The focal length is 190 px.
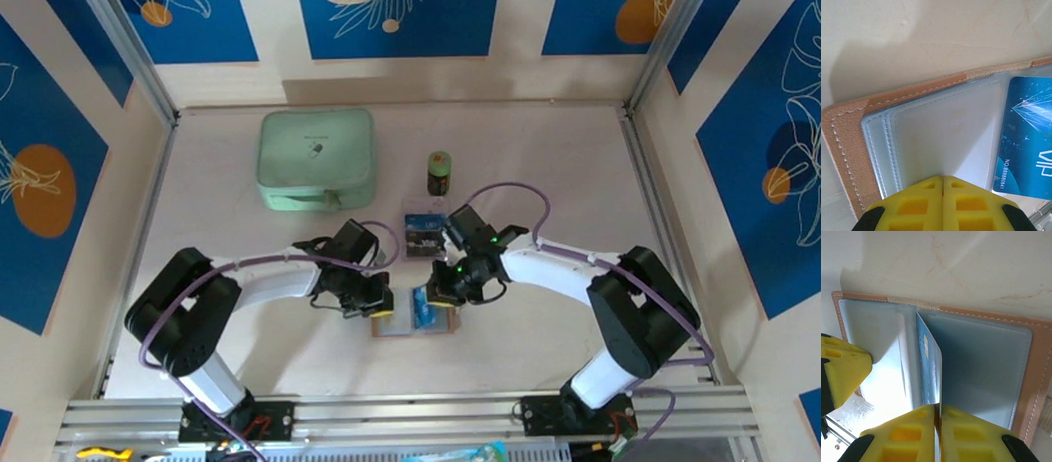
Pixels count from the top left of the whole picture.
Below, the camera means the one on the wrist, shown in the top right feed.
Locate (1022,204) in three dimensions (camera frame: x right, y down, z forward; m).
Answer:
(0.097, 0.100, 0.210)

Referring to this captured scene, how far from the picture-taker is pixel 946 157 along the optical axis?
3.50 inches

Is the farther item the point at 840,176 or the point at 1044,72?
the point at 1044,72

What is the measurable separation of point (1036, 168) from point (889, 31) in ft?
0.340

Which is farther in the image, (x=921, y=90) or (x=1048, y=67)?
(x=1048, y=67)

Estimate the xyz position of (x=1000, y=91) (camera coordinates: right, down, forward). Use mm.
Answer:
(32, -12, 93)

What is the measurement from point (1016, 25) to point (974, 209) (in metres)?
0.085

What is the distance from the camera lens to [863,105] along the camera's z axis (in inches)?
2.53

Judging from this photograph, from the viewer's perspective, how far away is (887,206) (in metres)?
0.065

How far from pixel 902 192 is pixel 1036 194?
0.086m

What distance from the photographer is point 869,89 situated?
66 millimetres

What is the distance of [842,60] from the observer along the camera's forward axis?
0.190 feet

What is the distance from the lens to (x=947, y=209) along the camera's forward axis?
62mm

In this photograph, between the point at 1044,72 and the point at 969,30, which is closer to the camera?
the point at 969,30

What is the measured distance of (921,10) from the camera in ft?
0.210

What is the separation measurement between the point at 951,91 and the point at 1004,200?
0.046m

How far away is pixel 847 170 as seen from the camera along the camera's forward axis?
0.070 meters

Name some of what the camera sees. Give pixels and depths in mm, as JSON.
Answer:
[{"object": "blue card", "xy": [1040, 139], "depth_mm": 101}]
